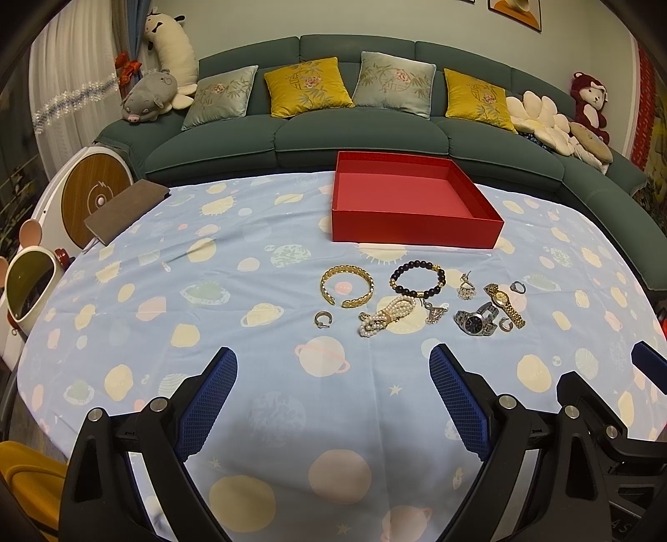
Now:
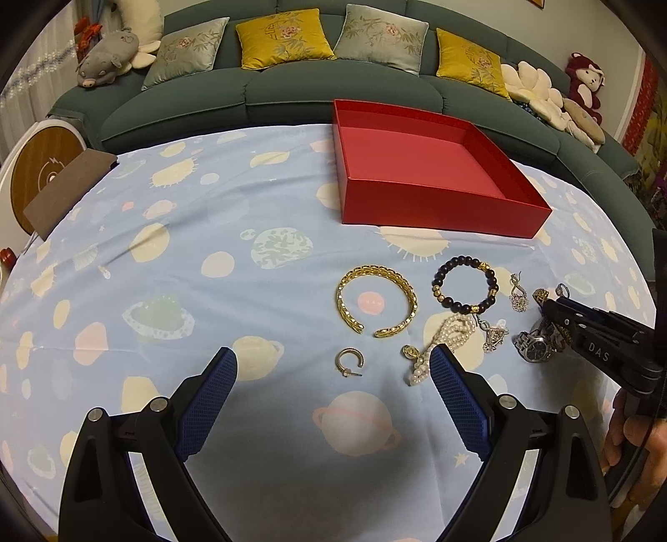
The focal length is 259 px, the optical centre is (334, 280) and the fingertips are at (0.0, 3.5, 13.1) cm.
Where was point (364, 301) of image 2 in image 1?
[339, 287]
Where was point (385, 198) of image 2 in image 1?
[358, 222]
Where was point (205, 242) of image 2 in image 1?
[241, 252]
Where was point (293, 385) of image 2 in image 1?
[285, 331]
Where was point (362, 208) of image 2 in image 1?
[345, 231]
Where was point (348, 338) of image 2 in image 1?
[324, 306]
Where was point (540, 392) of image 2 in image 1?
[475, 355]
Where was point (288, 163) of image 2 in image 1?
[301, 202]
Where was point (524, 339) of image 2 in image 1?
[462, 316]
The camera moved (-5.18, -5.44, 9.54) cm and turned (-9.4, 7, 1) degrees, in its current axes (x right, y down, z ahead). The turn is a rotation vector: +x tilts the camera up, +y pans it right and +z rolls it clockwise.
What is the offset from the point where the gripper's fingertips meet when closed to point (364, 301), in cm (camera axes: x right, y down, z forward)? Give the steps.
In image 1: (339, 287)
Lens distortion: small
Corrected for the turn = (339, 287) rotated by (9.4, -7, -1) degrees = (307, 244)
Shift in x = 307 - 364 = -57 px
Pixels from centre = 307 - 334 = -27 px
Depth = (focal length * move right - pixels from centre * move ahead) / shift = (259 * (-5.18) - (-27) * 9.54) / (-57) = (-1341.62 - (-257.58)) / (-57) = -1084.04 / (-57) = 19.0 cm
Right of the camera = (x - centre x) * depth / focal length = (364 - 334) * 19.0 / 259 = 2.2 cm
Down from the camera = (y - centre y) * depth / focal length = (301 - 280) * 19.0 / 259 = 1.5 cm
Offset = (right, down, depth) - fingertips = (2.2, 1.5, 19.0) - (0.0, 3.5, 13.1) = (2.2, -2.0, 5.9) cm
Would the fingertips close on that exact spot? no
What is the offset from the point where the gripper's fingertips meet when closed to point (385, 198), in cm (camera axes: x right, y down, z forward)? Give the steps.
In image 1: (358, 222)
Lens distortion: small
Corrected for the turn = (358, 222) rotated by (9.4, -7, -1) degrees = (325, 175)
Shift in x = 325 - 385 = -60 px
Pixels from centre = 325 - 334 = -9 px
Depth = (focal length * move right - pixels from centre * move ahead) / shift = (259 * (-5.18) - (-9) * 9.54) / (-60) = (-1341.62 - (-85.86)) / (-60) = -1255.76 / (-60) = 20.9 cm
Right of the camera ~ 4.3 cm
Down from the camera ~ -6.9 cm
Offset = (right, down, depth) - fingertips = (4.3, -6.9, 20.9) - (0.0, 3.5, 13.1) = (4.3, -10.4, 7.8) cm
Would the fingertips close on that exact spot? no
